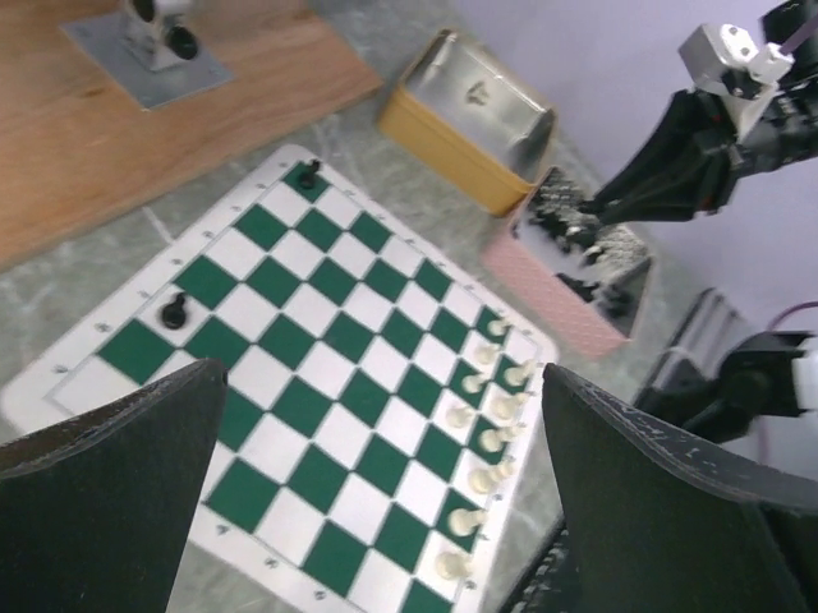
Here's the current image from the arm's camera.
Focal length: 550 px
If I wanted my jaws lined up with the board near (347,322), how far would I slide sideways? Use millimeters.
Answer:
43 millimeters to the left.
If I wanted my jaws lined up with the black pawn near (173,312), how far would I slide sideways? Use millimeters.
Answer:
151 millimeters to the left.
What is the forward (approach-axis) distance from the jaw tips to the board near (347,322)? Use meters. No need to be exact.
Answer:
Close to 0.20 meters.
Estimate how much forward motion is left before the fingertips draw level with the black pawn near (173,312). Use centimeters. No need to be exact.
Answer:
Around 15 centimeters to go.
